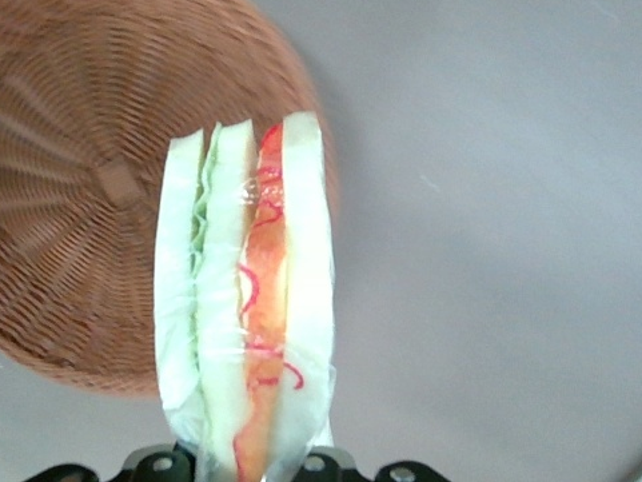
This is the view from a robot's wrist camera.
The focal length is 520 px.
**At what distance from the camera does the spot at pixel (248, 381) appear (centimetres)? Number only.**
12.4

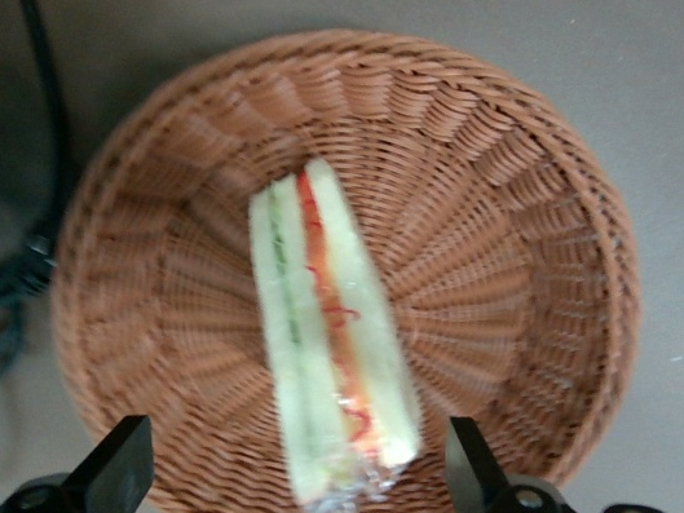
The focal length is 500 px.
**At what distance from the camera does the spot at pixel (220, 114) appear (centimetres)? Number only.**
23.8

